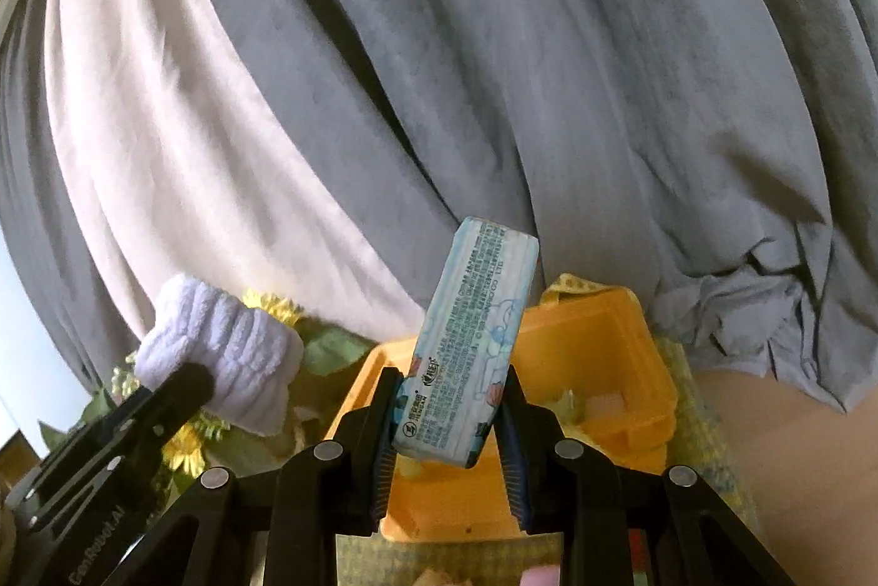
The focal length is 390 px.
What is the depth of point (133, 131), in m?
0.387
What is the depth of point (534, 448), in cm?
7.8
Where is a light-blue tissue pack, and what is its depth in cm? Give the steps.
Pixel: (448, 396)
Edges: (421, 328), (509, 360)
Apparent span = √((509 − 421)² + (360 − 328)²) = 94 px
Real span ≈ 2.6 cm
Depth = focal length × real span ÷ apparent span = 390 × 2.6 ÷ 94 = 10.8 cm
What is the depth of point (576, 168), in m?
0.329
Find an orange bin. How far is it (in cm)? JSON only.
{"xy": [591, 345], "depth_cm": 39.5}
